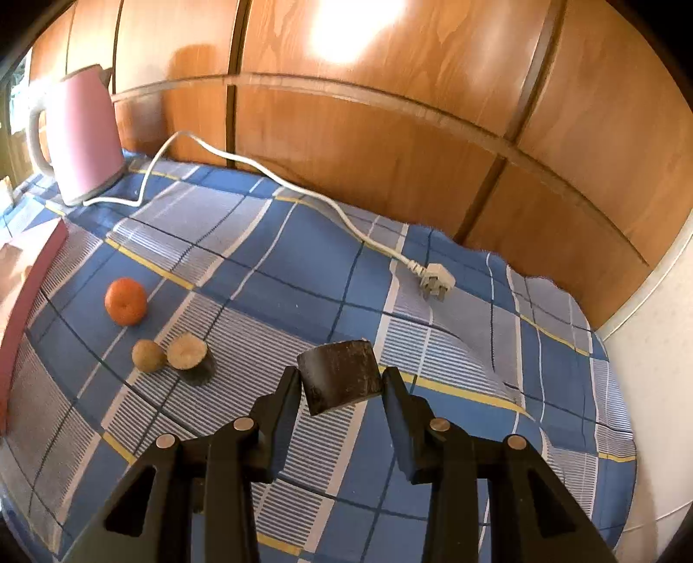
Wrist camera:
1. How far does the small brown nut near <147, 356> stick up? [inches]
Approx. 0.8 inches.
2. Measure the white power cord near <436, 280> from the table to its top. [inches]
Approx. 1.0 inches.
